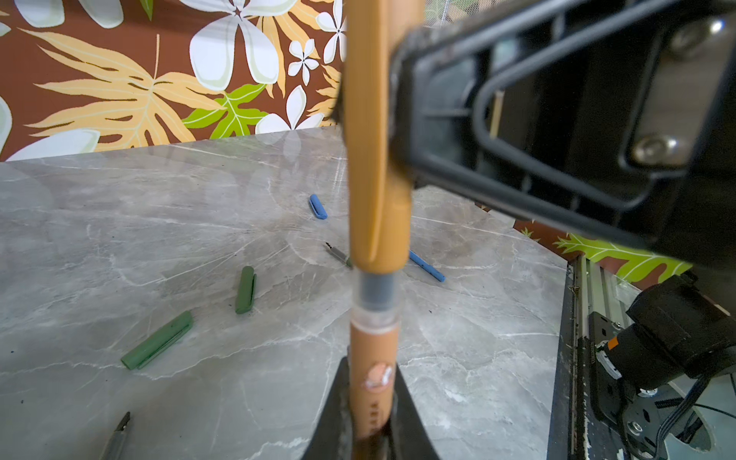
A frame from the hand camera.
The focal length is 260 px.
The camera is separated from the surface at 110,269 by 28.0 cm.
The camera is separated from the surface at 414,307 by 35.7 cm.
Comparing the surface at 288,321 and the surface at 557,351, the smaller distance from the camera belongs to the surface at 288,321.
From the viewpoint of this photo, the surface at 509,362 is 33.2 cm away.
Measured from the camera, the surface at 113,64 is 38.4 cm away.
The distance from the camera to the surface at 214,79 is 49.8 cm.
